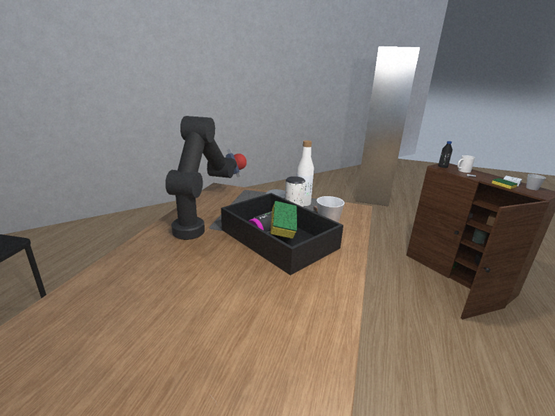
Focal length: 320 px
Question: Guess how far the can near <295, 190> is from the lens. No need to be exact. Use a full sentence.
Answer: Along the camera's viewing axis, the can near <295, 190> is 106 cm out.

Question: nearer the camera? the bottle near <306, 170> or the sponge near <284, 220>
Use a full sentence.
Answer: Between the bottle near <306, 170> and the sponge near <284, 220>, the one more in the foreground is the sponge.

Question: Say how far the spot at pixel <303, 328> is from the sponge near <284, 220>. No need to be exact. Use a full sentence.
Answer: The actual distance between the spot at pixel <303, 328> and the sponge near <284, 220> is close to 33 cm.

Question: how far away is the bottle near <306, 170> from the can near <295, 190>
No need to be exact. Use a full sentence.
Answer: distance from the can near <295, 190> to the bottle near <306, 170> is roughly 11 cm

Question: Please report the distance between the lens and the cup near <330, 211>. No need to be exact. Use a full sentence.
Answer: The range from the camera to the cup near <330, 211> is 98 cm.

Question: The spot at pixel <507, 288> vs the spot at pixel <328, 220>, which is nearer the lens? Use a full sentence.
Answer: Of the spot at pixel <328, 220> and the spot at pixel <507, 288>, the one nearer the lens is the spot at pixel <328, 220>.

